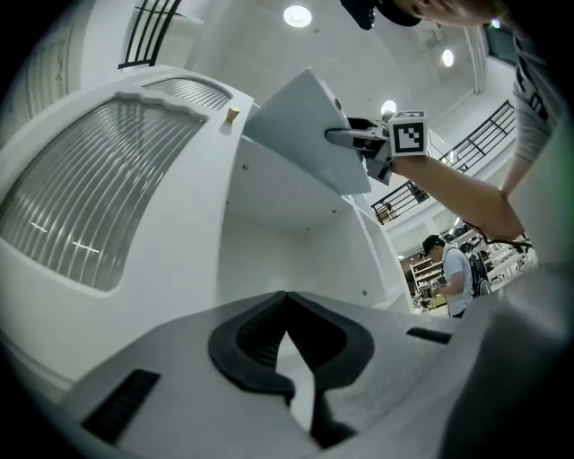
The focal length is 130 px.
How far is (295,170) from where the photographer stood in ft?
0.947

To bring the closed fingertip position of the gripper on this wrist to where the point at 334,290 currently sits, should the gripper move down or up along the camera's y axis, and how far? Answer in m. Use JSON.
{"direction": "down", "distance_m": 0.150}

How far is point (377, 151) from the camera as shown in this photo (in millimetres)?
206

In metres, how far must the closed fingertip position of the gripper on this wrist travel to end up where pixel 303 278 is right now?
0.374

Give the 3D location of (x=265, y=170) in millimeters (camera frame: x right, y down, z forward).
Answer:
(-47, -125, 277)

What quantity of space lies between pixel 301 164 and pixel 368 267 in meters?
0.331

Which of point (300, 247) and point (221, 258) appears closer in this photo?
point (221, 258)

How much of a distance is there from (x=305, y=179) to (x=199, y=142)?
0.784 feet

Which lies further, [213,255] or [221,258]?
[221,258]

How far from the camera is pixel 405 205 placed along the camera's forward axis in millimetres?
3685

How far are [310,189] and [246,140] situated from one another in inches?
7.79

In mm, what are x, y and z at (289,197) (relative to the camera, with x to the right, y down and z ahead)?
(6, -84, 362)

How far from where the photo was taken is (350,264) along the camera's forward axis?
0.390 m

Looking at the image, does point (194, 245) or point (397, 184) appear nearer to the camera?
point (194, 245)

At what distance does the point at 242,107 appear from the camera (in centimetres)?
25.5

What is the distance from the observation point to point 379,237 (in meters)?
0.576

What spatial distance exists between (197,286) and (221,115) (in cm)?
26.4

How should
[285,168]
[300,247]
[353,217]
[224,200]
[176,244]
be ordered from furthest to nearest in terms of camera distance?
[300,247] > [353,217] > [285,168] > [224,200] > [176,244]

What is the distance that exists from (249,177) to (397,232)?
4574 millimetres

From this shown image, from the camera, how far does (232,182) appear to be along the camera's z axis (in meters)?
0.290

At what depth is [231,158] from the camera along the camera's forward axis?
0.485 feet

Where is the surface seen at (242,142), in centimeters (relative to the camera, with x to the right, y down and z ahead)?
(-8.0, -15.7, 21.4)

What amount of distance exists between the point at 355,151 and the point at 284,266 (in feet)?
1.247

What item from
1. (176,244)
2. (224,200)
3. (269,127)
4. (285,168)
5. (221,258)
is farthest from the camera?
(221,258)

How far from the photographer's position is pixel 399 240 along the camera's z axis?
3.527m

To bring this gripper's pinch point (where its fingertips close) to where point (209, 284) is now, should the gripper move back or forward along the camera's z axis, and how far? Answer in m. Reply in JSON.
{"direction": "back", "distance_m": 0.032}

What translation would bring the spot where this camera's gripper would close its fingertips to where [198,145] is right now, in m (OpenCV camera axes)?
(-0.108, -0.147, 0.013)
